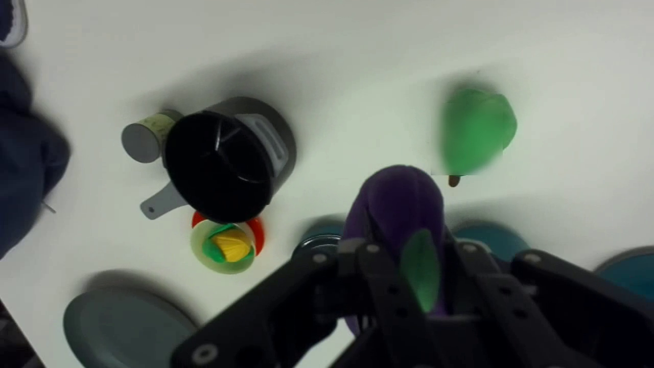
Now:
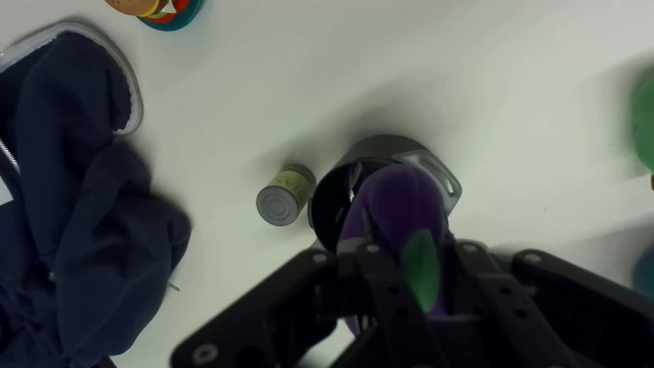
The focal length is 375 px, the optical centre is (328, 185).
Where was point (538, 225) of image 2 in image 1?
hidden
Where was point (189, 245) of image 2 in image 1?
[67, 170]
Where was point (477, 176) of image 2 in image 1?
[326, 149]
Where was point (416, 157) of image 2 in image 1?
[253, 120]
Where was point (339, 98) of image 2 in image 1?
[216, 56]
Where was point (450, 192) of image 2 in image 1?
[279, 155]
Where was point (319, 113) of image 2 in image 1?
[197, 66]
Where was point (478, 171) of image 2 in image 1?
[327, 146]
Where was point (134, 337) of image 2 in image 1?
[5, 250]
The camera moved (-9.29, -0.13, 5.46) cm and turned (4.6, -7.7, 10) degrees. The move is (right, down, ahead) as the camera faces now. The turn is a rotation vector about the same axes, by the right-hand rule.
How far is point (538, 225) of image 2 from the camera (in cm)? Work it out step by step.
In image 1: hidden, so can't triangulate
Depth by eye: about 36.2 cm
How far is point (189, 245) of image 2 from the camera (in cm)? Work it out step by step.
In image 1: (67, 170)
Lens distortion: small
With the camera's turn undone = (67, 170) rotated by (-4.6, 7.7, -10) degrees = (138, 238)
Shift in x = 138 - 189 = -51 px
Pixels from centre = 138 - 328 = -190 px
Depth = (focal length * move right - pixels from centre * move ahead) / shift = (375 * (-9.29) - (-190) * 5.46) / (-51) = (-3483.75 - (-1037.4)) / (-51) = -2446.35 / (-51) = 48.0 cm
